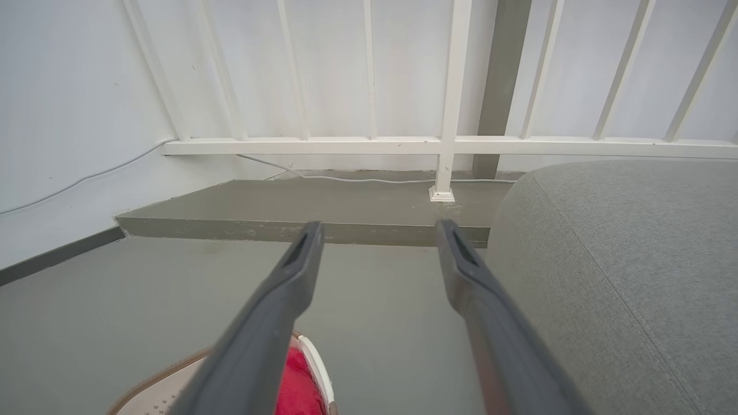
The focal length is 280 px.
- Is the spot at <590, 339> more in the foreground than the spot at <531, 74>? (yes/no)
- Yes
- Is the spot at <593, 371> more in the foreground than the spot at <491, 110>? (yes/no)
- Yes
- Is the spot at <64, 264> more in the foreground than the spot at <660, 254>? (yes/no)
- No
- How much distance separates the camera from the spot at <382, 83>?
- 925 millimeters
